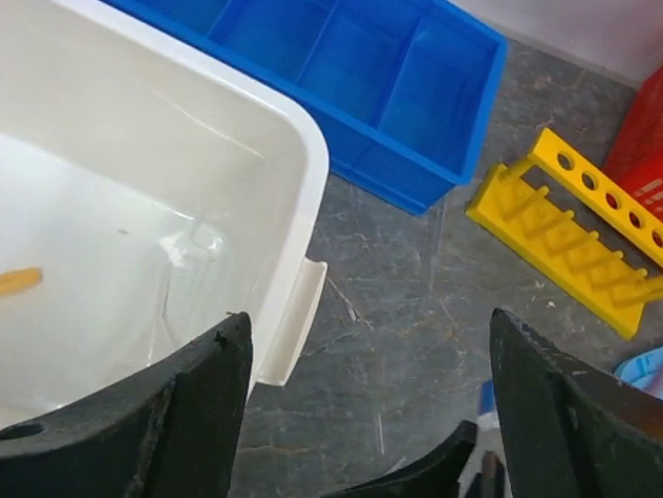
Distance from the fingertips to the white bin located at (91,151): 368 mm.
